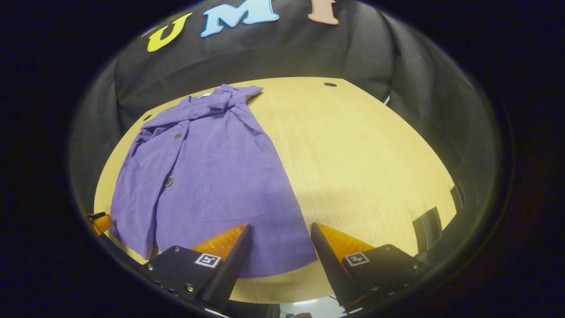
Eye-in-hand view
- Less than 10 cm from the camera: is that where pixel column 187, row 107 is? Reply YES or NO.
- NO.
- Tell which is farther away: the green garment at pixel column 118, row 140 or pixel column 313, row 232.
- Not in frame.
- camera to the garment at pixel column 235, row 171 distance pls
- 18.1 cm.
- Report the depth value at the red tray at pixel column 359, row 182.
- Not in view.
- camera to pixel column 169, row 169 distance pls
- 17.5 cm.
